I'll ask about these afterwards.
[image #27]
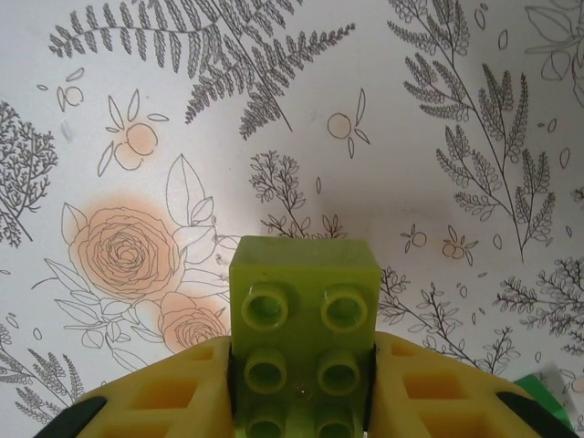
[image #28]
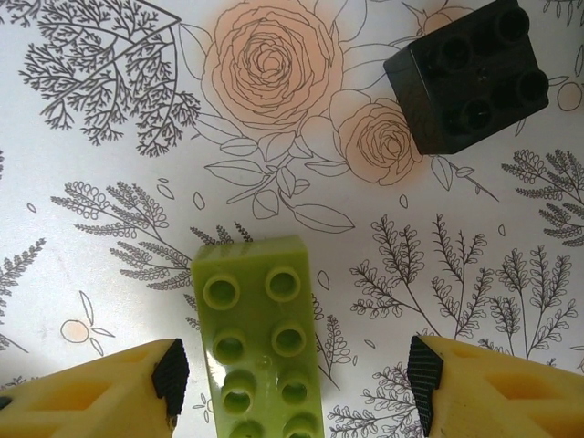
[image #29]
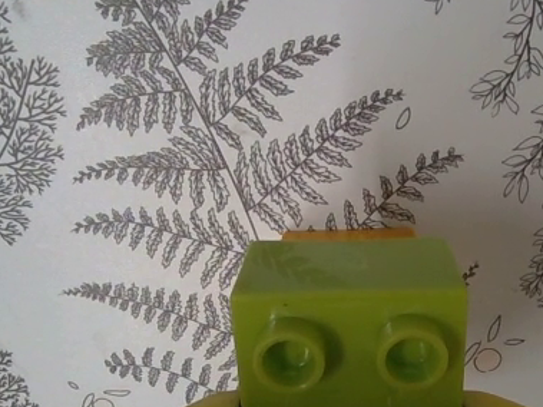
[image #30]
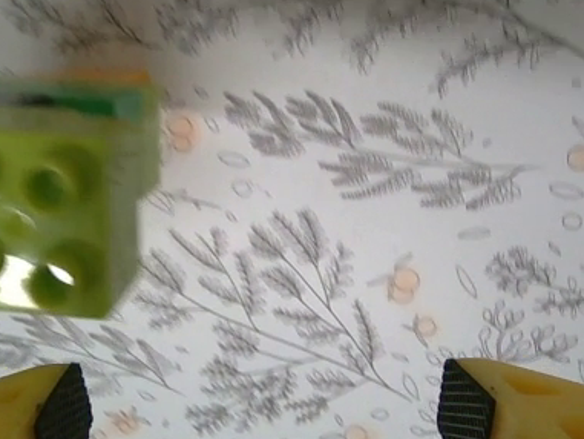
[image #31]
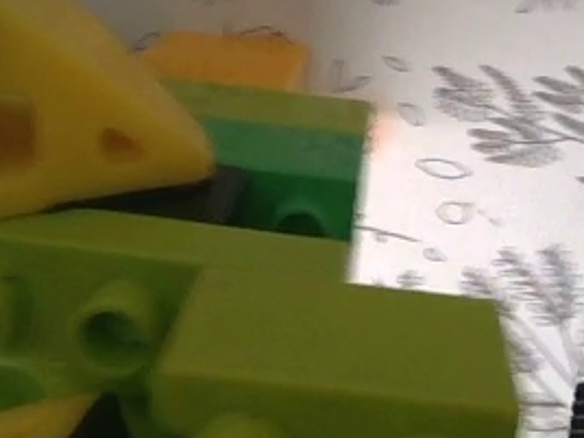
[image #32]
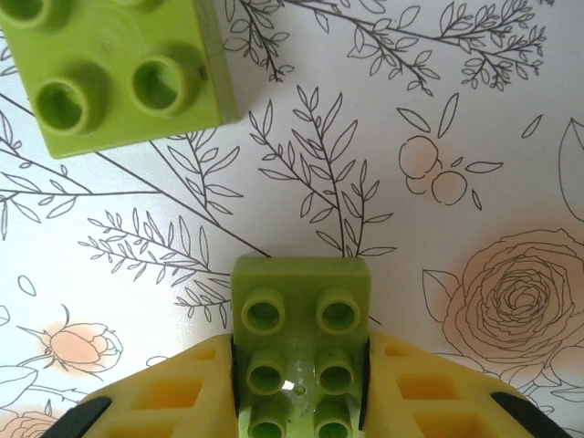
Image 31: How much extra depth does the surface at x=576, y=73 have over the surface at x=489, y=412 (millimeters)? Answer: Roughly 110mm
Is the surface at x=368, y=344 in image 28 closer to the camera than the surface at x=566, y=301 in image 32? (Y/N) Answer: N
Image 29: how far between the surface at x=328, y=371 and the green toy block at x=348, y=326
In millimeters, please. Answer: Roughly 8mm
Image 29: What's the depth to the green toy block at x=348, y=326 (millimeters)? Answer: Roughly 76mm
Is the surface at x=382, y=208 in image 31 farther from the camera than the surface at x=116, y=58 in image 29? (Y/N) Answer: Y
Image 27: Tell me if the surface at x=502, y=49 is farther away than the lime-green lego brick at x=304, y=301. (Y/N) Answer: Y
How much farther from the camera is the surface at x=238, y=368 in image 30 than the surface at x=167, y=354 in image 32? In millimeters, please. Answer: 149mm
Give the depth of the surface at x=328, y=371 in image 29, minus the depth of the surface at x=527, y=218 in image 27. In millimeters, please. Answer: -55mm
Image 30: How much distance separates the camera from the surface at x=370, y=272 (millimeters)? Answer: Roughly 228mm
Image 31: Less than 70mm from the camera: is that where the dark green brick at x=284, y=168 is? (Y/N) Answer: N
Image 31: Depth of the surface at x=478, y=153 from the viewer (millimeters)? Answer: Roughly 193mm
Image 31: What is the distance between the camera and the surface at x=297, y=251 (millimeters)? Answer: Roughly 96mm
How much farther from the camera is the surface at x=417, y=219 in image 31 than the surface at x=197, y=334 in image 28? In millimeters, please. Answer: 84mm
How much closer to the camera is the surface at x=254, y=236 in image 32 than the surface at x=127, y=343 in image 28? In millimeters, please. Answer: 29mm
